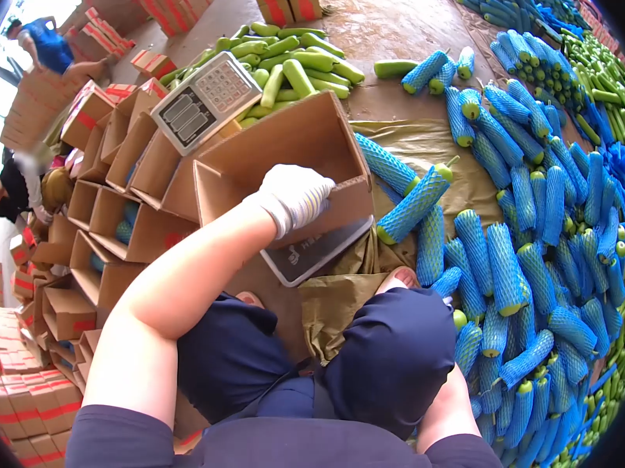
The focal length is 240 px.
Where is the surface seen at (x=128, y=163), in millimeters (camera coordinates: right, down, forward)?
(-661, -252, 652)

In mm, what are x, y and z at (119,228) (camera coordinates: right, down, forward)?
(-668, -14, 637)

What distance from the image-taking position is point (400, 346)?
220 millimetres

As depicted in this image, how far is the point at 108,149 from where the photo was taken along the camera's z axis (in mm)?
671

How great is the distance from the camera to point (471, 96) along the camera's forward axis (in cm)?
53.9

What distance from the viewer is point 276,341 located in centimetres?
41.7

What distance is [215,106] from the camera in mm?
445

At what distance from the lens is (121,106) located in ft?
2.102

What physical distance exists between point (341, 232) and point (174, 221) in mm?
455

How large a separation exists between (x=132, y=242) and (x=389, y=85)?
983 millimetres

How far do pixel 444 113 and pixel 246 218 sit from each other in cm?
81.1

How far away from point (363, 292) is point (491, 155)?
606 millimetres

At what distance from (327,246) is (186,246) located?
0.430m

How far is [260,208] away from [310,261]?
1.224 ft

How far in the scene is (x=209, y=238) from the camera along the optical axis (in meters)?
0.221

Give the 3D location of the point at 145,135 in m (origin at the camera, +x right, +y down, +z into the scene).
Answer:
(-0.621, -0.368, 0.681)

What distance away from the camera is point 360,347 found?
27.1cm

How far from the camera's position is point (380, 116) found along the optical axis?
2.379 ft
